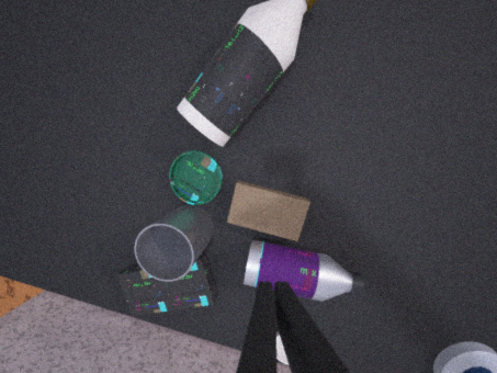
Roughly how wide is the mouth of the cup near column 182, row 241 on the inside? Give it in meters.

about 0.067 metres

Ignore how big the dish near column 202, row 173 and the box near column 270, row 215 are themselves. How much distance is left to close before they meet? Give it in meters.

about 0.021 metres

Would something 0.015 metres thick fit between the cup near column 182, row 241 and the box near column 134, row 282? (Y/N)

N

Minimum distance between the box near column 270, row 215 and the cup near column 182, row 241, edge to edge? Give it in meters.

about 0.027 metres

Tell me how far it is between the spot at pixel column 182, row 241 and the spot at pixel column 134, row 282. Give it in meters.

about 0.095 metres

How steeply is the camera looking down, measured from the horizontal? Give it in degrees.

about 80 deg

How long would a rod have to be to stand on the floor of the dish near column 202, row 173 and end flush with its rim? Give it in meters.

about 0.011 metres

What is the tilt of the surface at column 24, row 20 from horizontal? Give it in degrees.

about 0 deg

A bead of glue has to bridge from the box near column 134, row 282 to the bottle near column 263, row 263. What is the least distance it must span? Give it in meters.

about 0.054 metres

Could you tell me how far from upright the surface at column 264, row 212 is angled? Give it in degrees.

about 90 deg

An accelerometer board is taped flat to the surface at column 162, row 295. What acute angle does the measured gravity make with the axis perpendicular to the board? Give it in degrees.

about 0 deg

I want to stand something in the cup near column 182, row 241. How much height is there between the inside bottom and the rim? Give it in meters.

about 0.092 metres

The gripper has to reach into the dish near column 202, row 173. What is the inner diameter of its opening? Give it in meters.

about 0.070 metres

